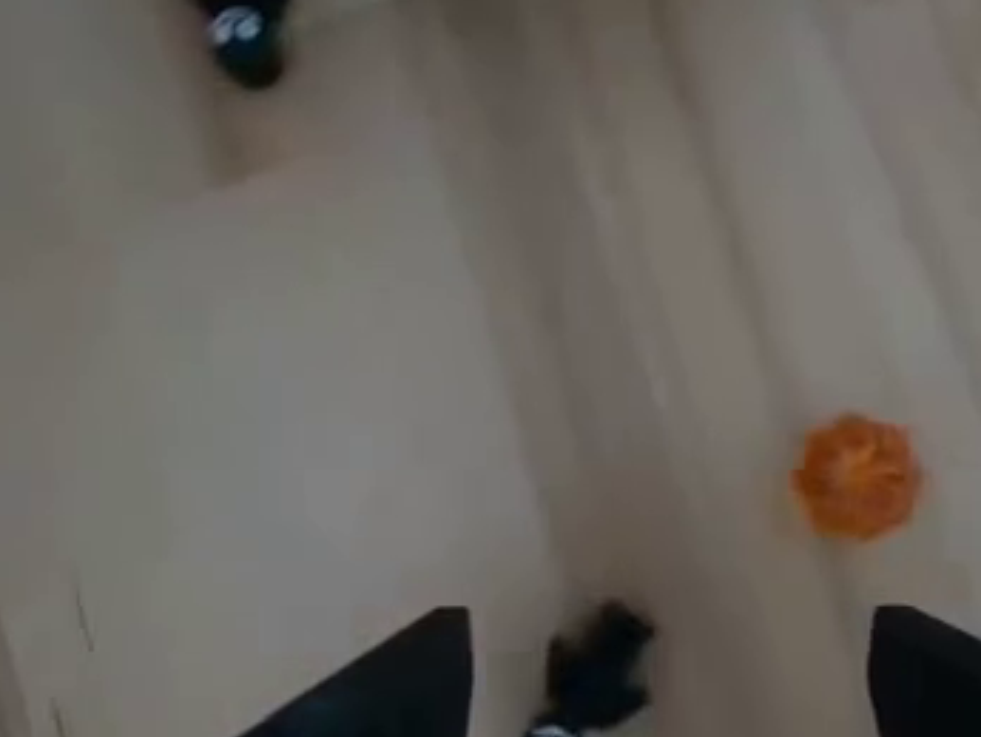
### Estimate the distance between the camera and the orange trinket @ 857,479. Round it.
It's 17 centimeters away.

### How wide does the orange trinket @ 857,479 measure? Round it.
The orange trinket @ 857,479: about 2 centimeters.

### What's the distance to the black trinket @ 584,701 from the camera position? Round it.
Roughly 17 centimeters from the viewpoint.

